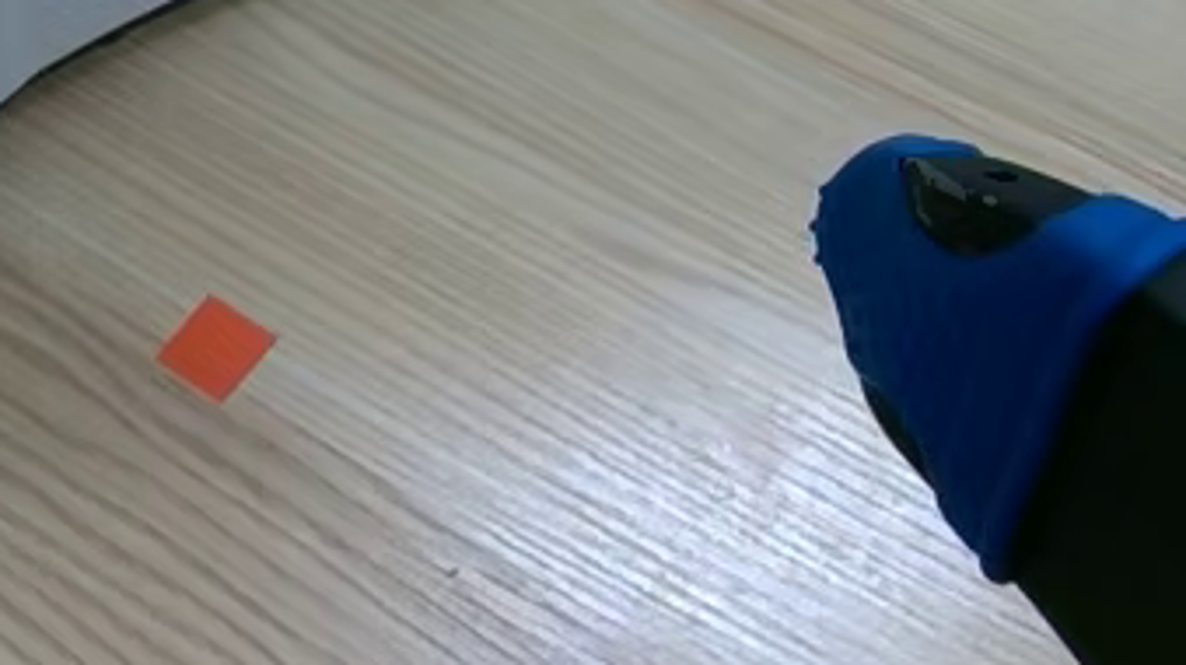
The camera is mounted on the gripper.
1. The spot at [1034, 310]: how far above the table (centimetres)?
20.7
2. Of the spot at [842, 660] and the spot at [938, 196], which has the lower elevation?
spot at [842, 660]
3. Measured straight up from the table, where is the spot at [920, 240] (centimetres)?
19.9
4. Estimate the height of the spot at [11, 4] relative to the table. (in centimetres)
4.5
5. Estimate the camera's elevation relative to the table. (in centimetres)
28.5
